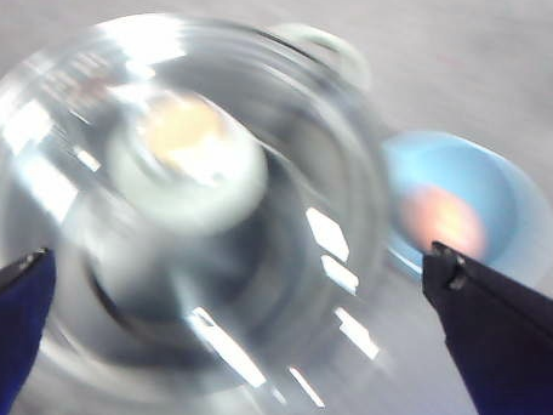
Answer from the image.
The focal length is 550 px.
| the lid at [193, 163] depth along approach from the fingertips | 11.8 cm |
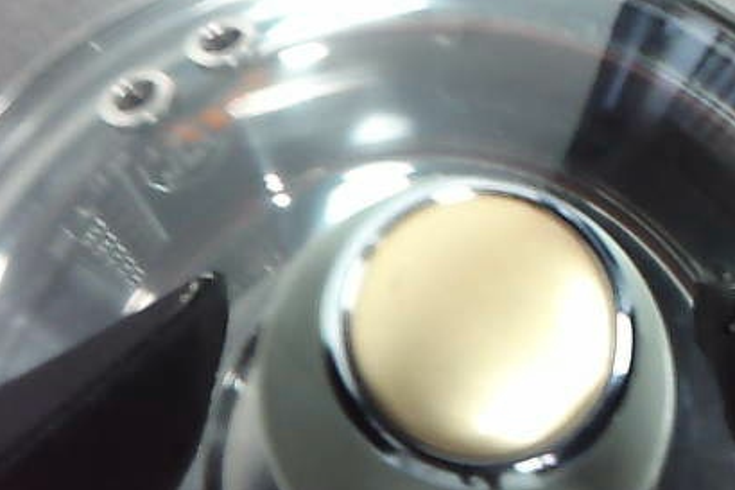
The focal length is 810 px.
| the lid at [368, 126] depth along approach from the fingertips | 11.3 cm |
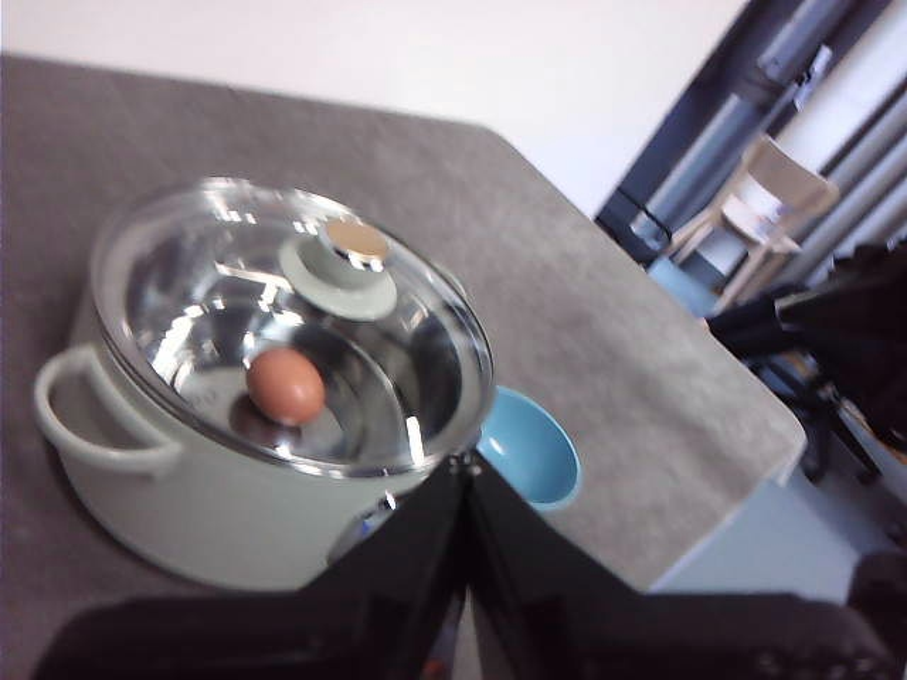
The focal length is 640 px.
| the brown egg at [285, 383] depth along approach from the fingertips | 25.3 cm |
